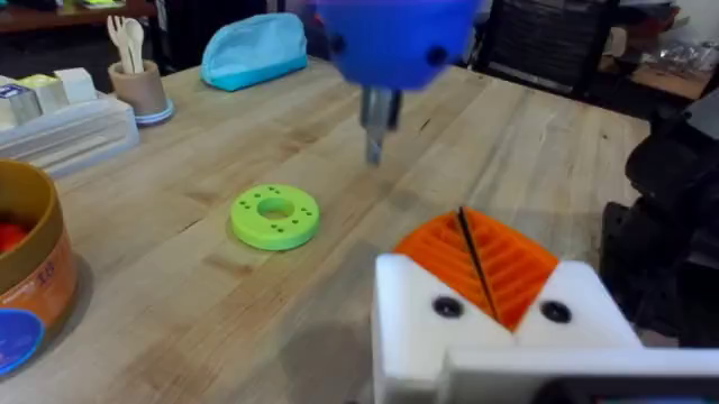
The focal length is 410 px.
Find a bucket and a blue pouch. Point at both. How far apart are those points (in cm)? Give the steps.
Bucket: at (41, 253), depth ≈ 25.5 cm
Blue pouch: at (253, 51), depth ≈ 69.1 cm
Offset across the image ≈ 29.2 cm
Depth offset = 69.1 − 25.5 = 43.6 cm
Distance = √(offset across the image² + depth offset²) = √(29.2² + 43.6²) = 52.5 cm
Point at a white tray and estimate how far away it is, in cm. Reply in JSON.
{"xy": [62, 118], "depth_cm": 44.9}
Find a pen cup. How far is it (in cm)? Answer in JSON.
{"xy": [142, 86], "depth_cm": 52.6}
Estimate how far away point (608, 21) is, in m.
1.389
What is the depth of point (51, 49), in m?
2.563
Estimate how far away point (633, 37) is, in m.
1.670
